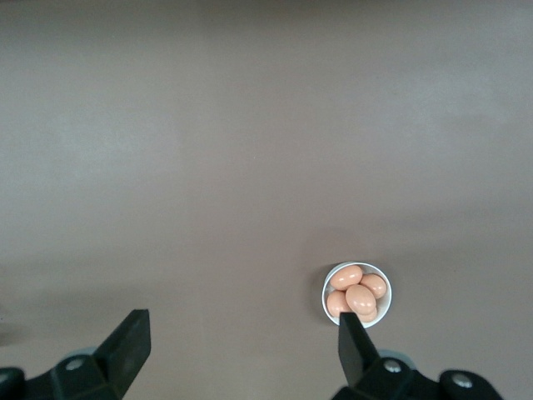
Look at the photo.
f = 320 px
If you want to line up with the orange-brown egg seen at x=346, y=277, is it a left or a right move?
Answer:
right
What is the depth value of the orange-brown egg seen at x=346, y=277? A rough figure will do. Say it as you would aloud.
Answer:
fifty-five centimetres
